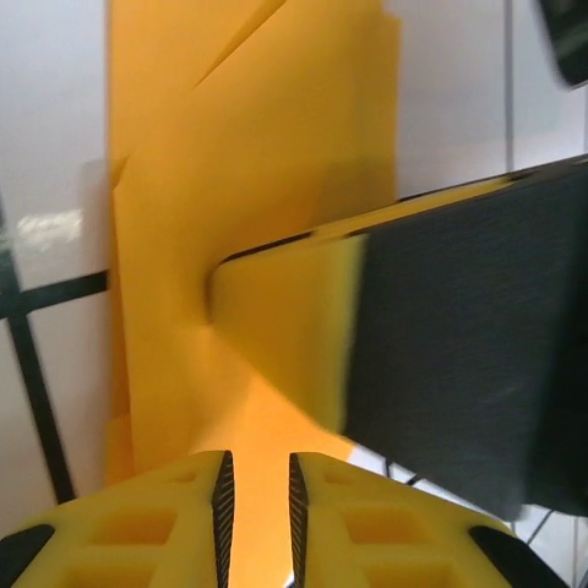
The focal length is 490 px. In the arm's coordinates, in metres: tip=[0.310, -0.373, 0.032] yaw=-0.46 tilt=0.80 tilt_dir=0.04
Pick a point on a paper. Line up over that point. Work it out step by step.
Paper: at (257, 161)
Where the gripper would land: (194, 438)
Offset right in the picture ~ 0.018 m
Offset up in the picture ~ 0.063 m
Picture right, in the arm's axes = (cos(yaw), sin(yaw)) = (cos(-0.46), sin(-0.46)) = (0.896, -0.444)
Picture up, in the arm's axes = (-sin(yaw), cos(yaw)) = (0.444, 0.896)
Move = offset right * picture right + offset up * picture up = 0.018 * (0.896, -0.444) + 0.063 * (0.444, 0.896) = (0.044, 0.048) m
Target = tip + move = (0.310, -0.373) + (0.044, 0.048) = (0.354, -0.325) m
Length of the move = sqrt(0.044**2 + 0.048**2) = 0.065 m
Lined up before the move (within 0.02 m)? 0.065 >= 0.02, so no
